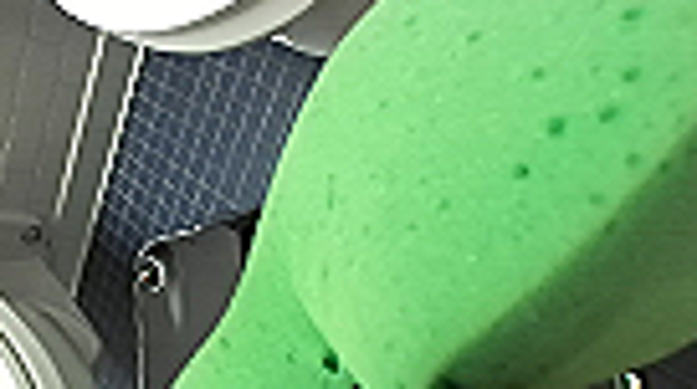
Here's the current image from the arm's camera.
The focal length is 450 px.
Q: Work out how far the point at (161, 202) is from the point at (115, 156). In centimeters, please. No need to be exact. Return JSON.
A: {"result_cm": 21}
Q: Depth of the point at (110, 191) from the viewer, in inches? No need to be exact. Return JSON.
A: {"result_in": 45}
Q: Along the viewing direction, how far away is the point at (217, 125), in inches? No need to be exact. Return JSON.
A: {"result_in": 38}
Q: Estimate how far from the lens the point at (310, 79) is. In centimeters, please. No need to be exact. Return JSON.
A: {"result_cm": 86}
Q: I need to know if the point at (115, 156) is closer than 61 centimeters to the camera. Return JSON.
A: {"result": false}
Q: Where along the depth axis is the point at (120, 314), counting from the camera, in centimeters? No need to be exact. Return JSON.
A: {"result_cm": 117}
